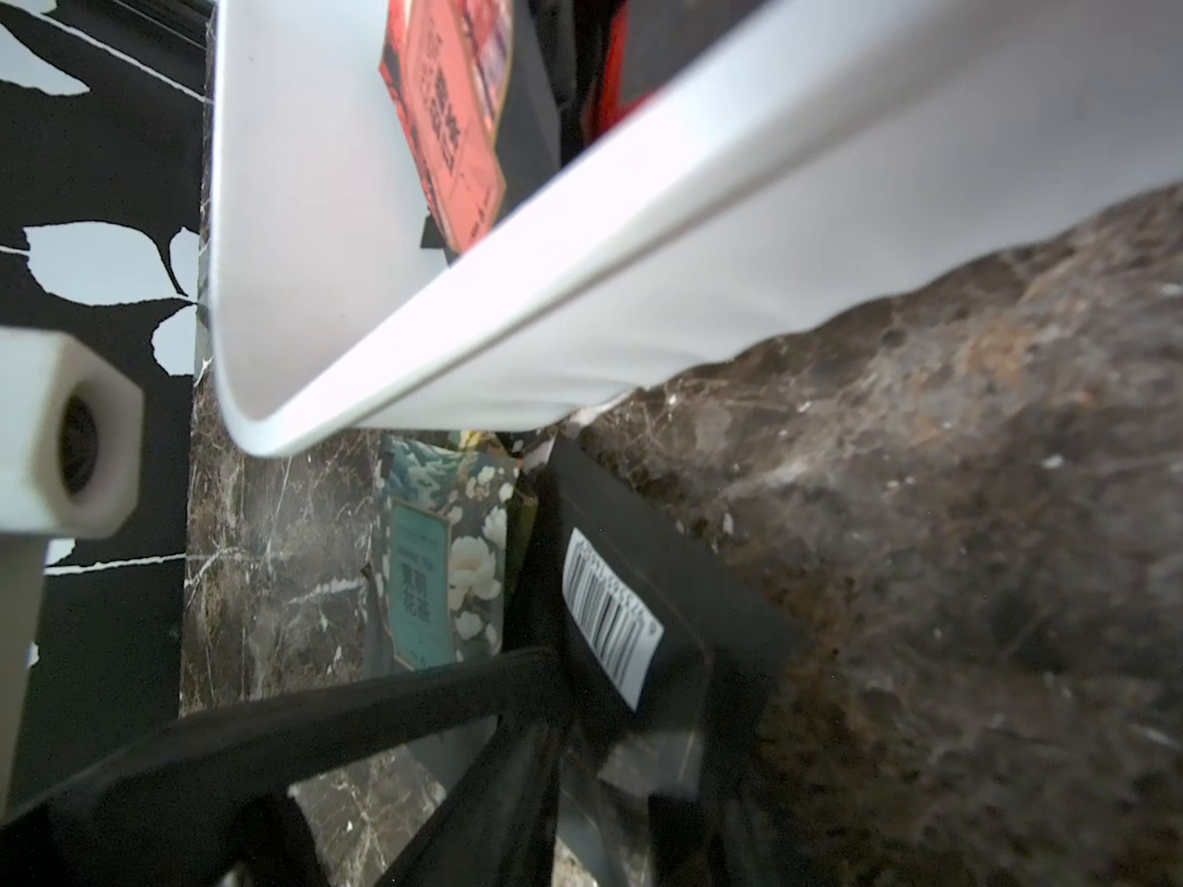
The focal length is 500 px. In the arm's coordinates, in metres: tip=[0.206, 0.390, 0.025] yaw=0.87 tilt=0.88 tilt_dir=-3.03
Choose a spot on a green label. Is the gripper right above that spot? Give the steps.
Green label: at (419, 531)
Going straight down, the gripper lands at: (628, 739)
Offset right in the picture: about -0.072 m
Offset up in the picture: about 0.035 m
Picture right, in the arm's axes = (cos(yaw), sin(yaw)) = (cos(0.87), sin(0.87)) = (0.645, 0.764)
Picture up, in the arm's axes = (-sin(yaw), cos(yaw)) = (-0.764, 0.645)
Move = offset right * picture right + offset up * picture up = -0.072 * (0.645, 0.764) + 0.035 * (-0.764, 0.645) = (-0.073, -0.032) m
Goal = tip + move = (0.206, 0.390) + (-0.073, -0.032) = (0.133, 0.358) m
Distance to move = sqrt((-0.073)^2 + (-0.032)^2) = 0.080 m
Lined up (within 0.02 m)? 0.080 >= 0.02, so no
